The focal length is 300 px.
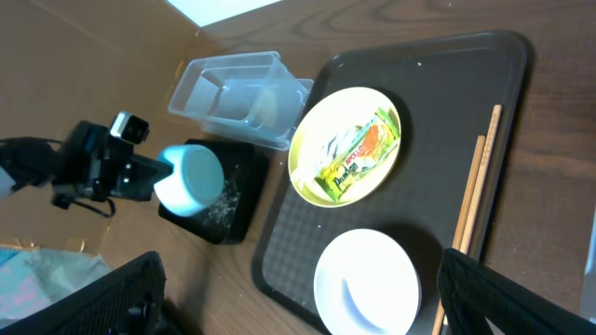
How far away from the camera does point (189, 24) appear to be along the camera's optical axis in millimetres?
988

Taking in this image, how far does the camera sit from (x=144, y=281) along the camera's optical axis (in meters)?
0.082

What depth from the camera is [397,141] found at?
1.242 feet

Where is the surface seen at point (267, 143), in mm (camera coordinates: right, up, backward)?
(-50, 41, -556)

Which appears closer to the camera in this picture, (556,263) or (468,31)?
(556,263)

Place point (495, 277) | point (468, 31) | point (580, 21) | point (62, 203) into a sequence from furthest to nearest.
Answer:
point (62, 203)
point (468, 31)
point (580, 21)
point (495, 277)

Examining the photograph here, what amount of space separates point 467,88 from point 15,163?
589 millimetres

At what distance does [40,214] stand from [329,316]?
2.893 feet

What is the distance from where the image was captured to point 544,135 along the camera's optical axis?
29.8 centimetres

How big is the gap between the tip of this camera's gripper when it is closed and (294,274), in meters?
0.353

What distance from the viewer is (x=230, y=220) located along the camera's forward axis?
548 mm

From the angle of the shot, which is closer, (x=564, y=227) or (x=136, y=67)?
(x=564, y=227)

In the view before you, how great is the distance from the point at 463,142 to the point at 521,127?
0.184 ft

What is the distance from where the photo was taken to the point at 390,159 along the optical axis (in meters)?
0.383

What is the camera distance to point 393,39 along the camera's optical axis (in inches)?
18.23

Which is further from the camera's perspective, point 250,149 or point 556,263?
point 250,149

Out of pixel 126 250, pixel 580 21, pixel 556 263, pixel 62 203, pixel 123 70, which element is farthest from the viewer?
pixel 123 70

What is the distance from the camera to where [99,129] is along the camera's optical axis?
0.502 meters

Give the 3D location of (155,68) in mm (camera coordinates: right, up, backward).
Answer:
(-440, 307, -943)

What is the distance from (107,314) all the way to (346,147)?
1.219 feet

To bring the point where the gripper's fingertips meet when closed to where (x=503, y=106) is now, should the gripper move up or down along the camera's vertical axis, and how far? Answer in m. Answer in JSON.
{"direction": "up", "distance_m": 0.100}

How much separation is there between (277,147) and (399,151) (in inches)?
8.86

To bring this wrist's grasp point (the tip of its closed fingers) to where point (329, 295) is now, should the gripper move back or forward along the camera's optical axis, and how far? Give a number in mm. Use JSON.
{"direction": "forward", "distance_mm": 253}

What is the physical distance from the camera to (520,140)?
0.310m

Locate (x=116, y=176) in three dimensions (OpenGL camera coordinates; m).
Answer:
(-0.257, -0.015, -0.432)

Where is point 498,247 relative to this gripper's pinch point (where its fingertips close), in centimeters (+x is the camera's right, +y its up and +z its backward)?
(19.7, -4.5, -19.5)

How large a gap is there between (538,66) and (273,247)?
1.333 ft
